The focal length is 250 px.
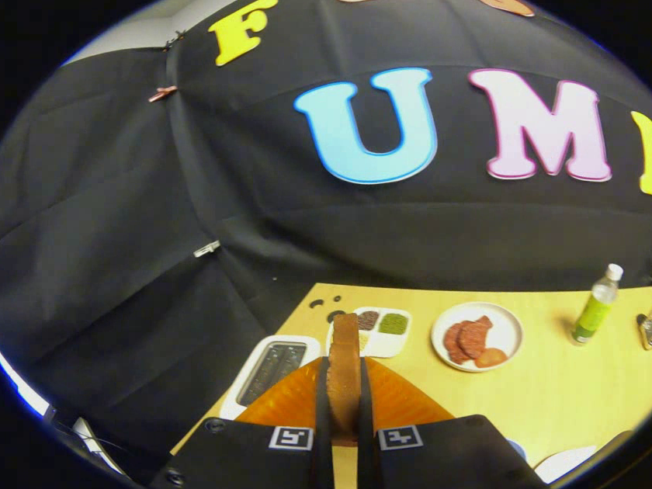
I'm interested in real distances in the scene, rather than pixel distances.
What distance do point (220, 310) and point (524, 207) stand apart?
103.2 cm

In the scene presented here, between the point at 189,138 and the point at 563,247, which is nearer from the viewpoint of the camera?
the point at 563,247

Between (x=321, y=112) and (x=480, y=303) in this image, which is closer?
(x=480, y=303)

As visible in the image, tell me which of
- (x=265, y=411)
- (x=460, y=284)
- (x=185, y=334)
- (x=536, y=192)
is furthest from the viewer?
(x=185, y=334)

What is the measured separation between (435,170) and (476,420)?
1.824 ft

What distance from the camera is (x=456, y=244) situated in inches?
22.77

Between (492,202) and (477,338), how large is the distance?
34.4cm

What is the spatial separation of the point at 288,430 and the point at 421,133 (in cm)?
58.2

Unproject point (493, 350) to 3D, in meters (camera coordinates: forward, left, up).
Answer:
(0.378, -0.325, -0.234)

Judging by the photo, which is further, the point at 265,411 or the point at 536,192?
the point at 536,192

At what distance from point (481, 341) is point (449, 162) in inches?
17.20

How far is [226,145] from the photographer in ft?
2.375

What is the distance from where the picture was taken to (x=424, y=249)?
2.065 feet

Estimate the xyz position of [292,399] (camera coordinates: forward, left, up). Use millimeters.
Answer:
(92, 17, -78)

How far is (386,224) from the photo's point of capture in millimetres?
643

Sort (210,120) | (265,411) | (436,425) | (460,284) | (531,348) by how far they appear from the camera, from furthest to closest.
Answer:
(210,120) > (460,284) > (531,348) > (265,411) > (436,425)

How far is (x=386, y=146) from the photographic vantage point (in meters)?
0.529

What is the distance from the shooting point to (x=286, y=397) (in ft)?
0.307

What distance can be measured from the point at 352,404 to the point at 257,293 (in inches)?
36.91

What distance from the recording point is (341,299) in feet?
2.309

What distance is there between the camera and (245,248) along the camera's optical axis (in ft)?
2.917

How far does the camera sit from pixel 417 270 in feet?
2.213

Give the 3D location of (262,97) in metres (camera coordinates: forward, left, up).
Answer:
(0.581, 0.184, 0.471)
